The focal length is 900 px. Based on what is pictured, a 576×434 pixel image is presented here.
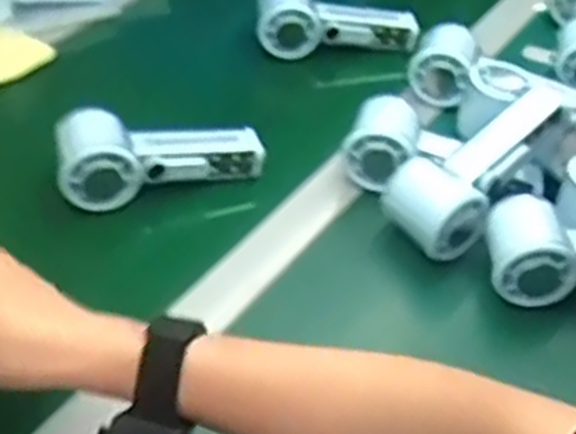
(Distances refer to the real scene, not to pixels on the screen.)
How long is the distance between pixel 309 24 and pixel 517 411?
0.561m

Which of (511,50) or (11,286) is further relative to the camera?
(511,50)

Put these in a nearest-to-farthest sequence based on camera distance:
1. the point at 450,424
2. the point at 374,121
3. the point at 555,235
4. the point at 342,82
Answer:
the point at 450,424 < the point at 555,235 < the point at 374,121 < the point at 342,82

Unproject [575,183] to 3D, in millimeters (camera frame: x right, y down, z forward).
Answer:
(214, -25, 663)

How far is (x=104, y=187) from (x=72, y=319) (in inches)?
9.10

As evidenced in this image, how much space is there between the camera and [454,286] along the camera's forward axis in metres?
0.657

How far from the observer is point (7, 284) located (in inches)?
18.48

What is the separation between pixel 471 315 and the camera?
0.657 meters

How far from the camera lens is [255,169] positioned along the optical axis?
0.725 metres

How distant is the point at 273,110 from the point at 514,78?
0.288 m

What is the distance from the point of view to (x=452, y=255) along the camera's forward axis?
2.116ft

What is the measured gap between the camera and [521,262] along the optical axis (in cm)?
60.9

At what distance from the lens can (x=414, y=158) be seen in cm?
68.3

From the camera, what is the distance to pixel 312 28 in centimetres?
86.7

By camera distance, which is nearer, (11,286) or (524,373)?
(11,286)

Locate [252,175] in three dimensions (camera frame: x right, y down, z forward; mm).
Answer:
(-28, -34, 729)

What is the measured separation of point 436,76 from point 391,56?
10.7cm

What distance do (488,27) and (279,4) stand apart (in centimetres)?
38.5

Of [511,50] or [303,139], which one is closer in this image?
[303,139]

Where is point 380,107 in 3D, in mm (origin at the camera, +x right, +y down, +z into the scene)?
(74, -88, 717)

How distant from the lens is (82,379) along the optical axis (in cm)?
44.3

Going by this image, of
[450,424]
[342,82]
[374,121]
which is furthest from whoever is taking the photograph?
[342,82]

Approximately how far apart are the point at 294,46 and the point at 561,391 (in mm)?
403
